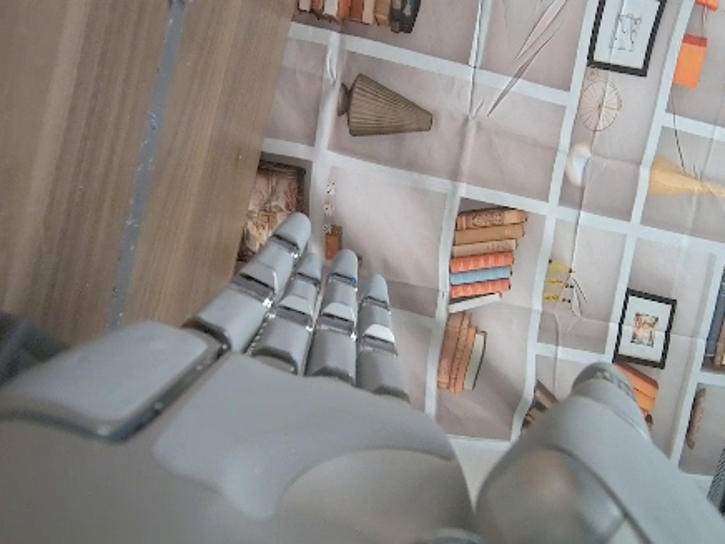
[request] how far away is the bookshelf-print backdrop located at (x=511, y=175) from the spot at (x=672, y=60)
[reply] approx 0.287 m
[request] Depth of the bookshelf-print backdrop located at (x=511, y=175) from the viewer?
[reply] The camera is 0.543 m from the bookshelf-print backdrop located at (x=511, y=175).
[request] For this image, determine the depth of the spot at (x=672, y=60).
[reply] About 0.537 m.
